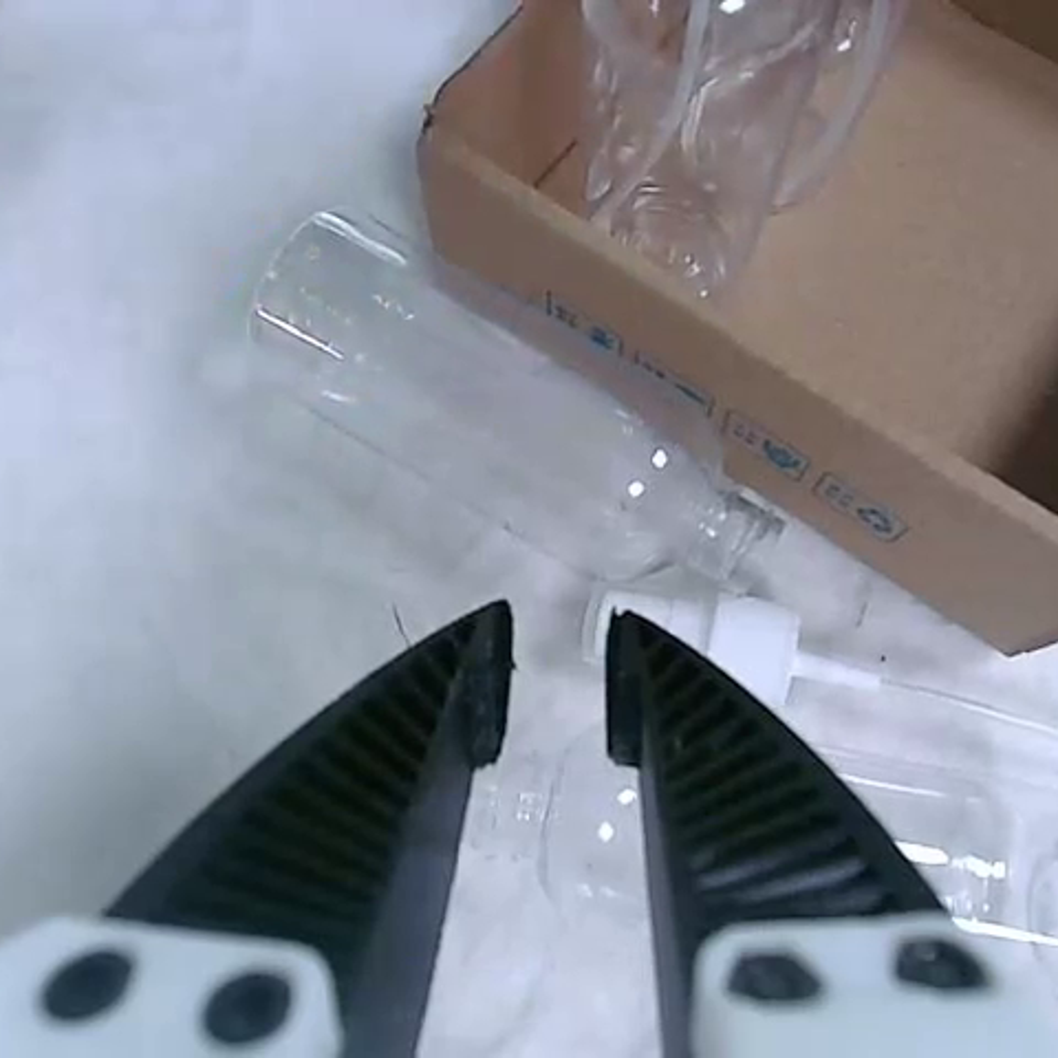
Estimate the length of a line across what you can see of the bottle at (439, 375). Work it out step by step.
Real size ≈ 13.5 cm
Edge pixels: (266, 278), (754, 551)
Size in the image = √((754 − 266)² + (551 − 278)²) = 559 px
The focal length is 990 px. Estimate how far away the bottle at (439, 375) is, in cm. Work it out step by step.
Distance = focal length × real size / size in the image = 990 × 13.5 / 559 = 23.9 cm
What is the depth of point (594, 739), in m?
0.21
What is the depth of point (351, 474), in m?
0.23
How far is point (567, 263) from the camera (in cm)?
19.0
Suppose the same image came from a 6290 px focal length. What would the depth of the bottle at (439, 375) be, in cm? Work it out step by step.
Distance = focal length × real size / size in the image = 6290 × 13.5 / 559 = 151.9 cm
